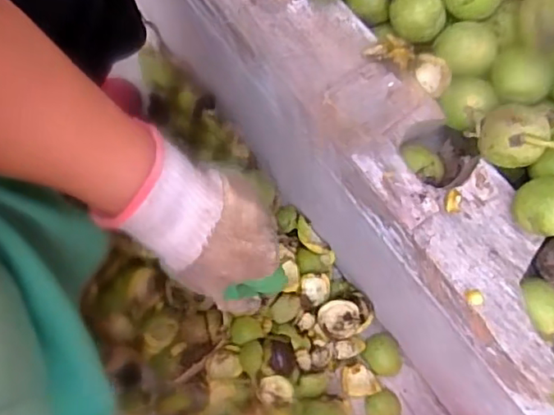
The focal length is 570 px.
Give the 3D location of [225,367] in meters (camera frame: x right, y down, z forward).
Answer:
(-0.056, 0.168, 0.608)

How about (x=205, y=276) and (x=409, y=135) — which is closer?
(x=205, y=276)

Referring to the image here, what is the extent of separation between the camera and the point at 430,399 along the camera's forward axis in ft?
2.107

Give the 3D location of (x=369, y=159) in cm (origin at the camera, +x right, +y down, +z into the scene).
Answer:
(7.0, -3.7, 44.3)

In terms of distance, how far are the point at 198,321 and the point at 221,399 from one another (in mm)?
84

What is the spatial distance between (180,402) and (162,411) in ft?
0.077

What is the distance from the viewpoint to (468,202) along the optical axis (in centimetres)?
44.4

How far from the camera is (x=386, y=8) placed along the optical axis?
1.550ft

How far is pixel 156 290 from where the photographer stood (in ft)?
1.968

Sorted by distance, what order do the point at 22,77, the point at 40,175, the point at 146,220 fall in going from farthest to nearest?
the point at 146,220, the point at 40,175, the point at 22,77

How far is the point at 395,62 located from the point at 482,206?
12.8 centimetres

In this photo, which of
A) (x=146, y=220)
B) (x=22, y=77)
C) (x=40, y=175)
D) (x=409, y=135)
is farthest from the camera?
(x=409, y=135)

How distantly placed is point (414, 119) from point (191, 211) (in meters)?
0.209

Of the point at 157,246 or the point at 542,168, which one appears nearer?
the point at 157,246

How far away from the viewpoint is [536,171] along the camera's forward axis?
1.424 feet

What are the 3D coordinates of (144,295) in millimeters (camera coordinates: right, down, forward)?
(-141, 92, 591)

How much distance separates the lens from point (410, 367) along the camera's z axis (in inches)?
25.72

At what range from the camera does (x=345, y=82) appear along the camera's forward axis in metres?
0.457

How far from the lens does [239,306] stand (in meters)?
0.432

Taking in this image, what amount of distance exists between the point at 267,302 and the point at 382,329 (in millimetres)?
137

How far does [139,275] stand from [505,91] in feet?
1.281

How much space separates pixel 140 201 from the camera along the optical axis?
32.3cm
